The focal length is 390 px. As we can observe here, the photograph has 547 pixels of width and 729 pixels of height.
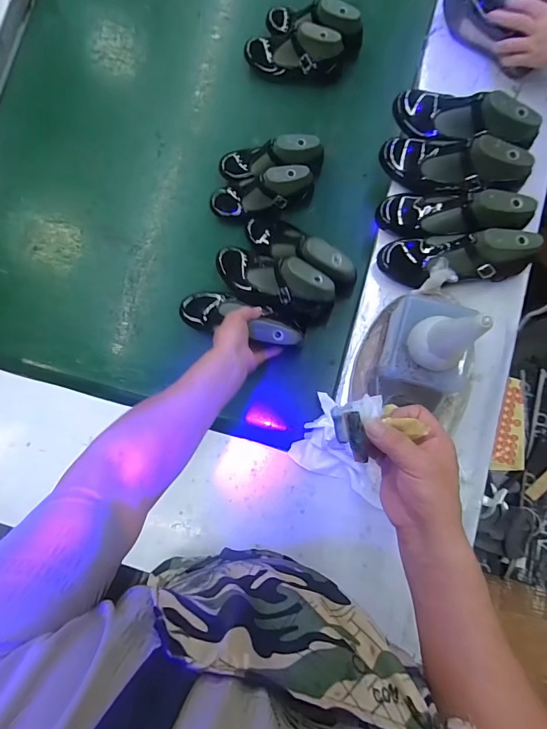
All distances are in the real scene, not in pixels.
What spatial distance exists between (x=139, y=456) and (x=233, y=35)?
86.2cm

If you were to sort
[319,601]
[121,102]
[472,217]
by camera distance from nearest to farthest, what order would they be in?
[319,601]
[472,217]
[121,102]

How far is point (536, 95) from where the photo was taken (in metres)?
0.687

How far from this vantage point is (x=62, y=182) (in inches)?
31.63

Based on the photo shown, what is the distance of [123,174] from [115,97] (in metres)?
0.191

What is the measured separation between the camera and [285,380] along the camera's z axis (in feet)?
2.364

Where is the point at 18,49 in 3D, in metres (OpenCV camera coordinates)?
(-0.565, -0.698, 0.870)

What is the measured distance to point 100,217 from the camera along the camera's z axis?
784 mm

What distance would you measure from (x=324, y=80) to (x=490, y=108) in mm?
347

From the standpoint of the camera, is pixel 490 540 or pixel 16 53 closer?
pixel 490 540

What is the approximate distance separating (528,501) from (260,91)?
938 millimetres

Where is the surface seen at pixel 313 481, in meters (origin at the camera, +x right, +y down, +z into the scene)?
(0.064, 0.188, 0.631)

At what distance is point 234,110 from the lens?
796 mm

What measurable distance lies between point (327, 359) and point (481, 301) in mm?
268

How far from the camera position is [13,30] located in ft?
2.824

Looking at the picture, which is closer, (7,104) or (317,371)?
(317,371)

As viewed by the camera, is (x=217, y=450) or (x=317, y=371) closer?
(x=217, y=450)

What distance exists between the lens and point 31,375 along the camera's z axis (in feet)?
2.456

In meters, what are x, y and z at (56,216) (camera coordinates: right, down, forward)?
(-0.435, -0.298, 0.788)

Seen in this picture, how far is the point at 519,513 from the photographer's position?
27.32 inches

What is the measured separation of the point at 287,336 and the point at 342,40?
57.9cm

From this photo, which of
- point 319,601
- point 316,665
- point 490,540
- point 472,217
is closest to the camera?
point 316,665

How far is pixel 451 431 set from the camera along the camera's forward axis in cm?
61.4
